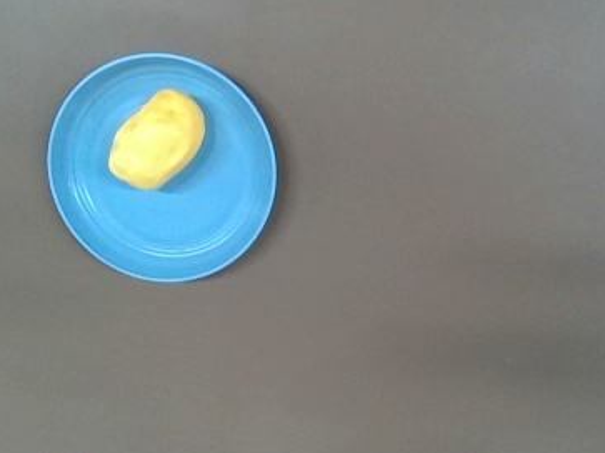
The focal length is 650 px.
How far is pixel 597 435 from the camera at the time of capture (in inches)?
24.77

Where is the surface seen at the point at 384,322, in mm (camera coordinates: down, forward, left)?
(92, 613, -78)

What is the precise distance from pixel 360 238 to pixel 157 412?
0.881ft

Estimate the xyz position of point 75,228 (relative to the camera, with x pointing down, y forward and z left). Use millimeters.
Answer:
(2, 585, 203)

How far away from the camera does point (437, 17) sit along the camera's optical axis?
550 mm

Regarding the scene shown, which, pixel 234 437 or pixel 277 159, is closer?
pixel 277 159

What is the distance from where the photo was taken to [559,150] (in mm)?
570

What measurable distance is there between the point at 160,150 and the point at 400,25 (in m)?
0.229

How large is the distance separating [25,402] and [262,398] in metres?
0.238

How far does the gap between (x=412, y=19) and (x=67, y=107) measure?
0.304m

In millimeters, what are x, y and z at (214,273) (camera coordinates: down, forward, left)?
(45, 609, 83)

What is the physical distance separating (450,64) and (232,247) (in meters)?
0.250

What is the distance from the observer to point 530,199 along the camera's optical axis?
0.581 meters

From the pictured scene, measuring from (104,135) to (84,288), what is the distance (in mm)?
149

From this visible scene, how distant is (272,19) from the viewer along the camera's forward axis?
0.556m

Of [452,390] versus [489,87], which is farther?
[452,390]

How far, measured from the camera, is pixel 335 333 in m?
0.617

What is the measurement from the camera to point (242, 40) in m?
0.561

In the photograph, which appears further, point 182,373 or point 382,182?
point 182,373

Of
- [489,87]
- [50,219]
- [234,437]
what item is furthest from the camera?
[234,437]

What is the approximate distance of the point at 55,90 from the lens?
0.578 m

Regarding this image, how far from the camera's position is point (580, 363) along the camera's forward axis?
613mm

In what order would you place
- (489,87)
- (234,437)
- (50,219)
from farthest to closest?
(234,437), (50,219), (489,87)
